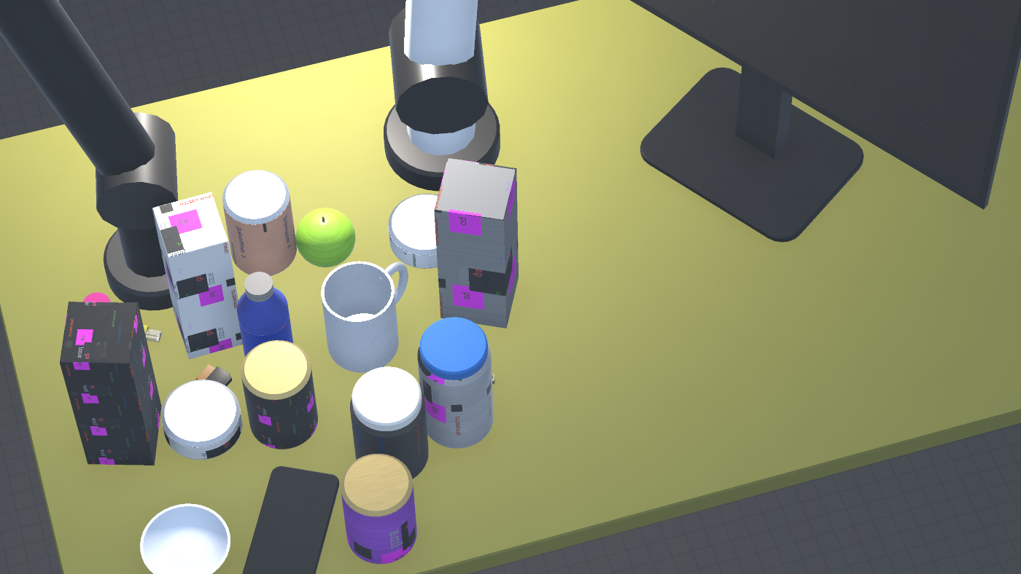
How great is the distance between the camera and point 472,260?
9.529 feet

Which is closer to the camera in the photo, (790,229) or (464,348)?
(464,348)

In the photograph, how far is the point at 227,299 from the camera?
2.92 m

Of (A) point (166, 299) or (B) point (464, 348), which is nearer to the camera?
(B) point (464, 348)

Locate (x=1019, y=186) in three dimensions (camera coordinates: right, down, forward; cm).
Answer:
(58.4, -11.6, 310.5)

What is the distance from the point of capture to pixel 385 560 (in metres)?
2.83

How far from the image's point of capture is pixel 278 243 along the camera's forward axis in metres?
3.00

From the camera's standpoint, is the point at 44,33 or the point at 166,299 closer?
the point at 44,33

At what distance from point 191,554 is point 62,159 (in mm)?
555

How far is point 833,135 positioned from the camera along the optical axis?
10.289ft

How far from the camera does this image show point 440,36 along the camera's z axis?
9.585ft

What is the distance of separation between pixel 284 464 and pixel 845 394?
0.61 meters

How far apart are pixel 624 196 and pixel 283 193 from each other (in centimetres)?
40.1

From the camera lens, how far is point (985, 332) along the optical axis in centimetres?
299.2

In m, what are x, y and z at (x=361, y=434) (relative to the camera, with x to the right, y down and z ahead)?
(-0.155, 0.154, 2.820)

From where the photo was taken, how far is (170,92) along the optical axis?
4.18 m

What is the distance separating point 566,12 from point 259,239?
52.2 cm
